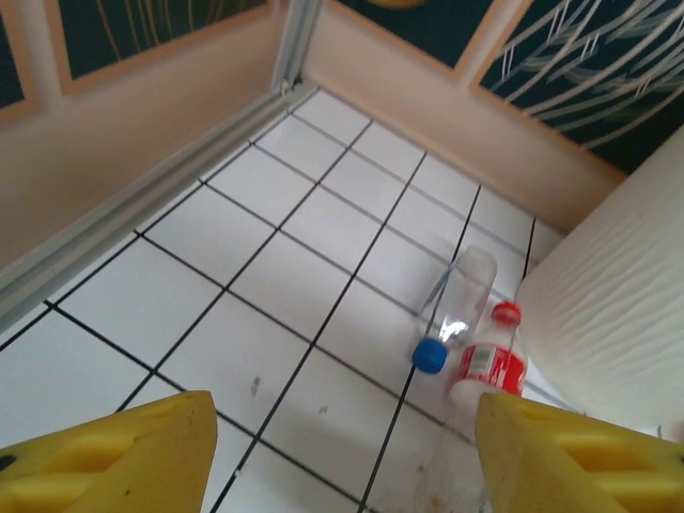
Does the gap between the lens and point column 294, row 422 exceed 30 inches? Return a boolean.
False
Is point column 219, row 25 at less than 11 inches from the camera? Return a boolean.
False
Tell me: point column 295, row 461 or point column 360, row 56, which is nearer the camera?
Point column 295, row 461.
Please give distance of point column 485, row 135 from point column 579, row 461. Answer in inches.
Around 25.8 inches.
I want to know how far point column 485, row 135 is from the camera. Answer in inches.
Around 25.8 inches.
